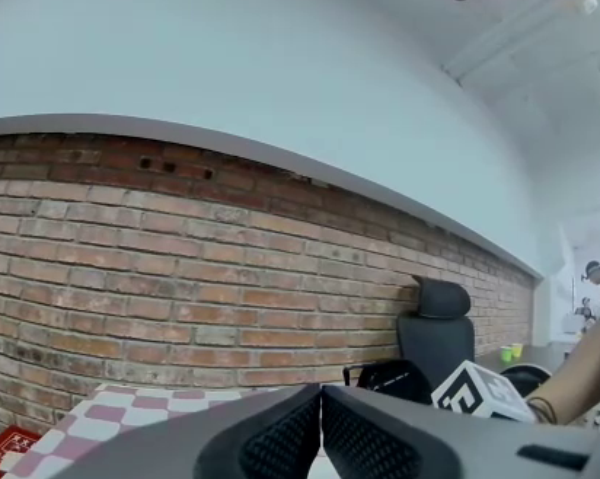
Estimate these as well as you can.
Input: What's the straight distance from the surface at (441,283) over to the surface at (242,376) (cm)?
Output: 81.7cm.
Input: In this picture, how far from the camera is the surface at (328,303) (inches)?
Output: 27.9in.
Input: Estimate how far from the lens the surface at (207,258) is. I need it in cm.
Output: 61.0cm.
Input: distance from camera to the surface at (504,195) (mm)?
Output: 1293mm.
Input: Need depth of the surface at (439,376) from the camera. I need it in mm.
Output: 617mm.
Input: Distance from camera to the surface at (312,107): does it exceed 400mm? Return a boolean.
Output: True
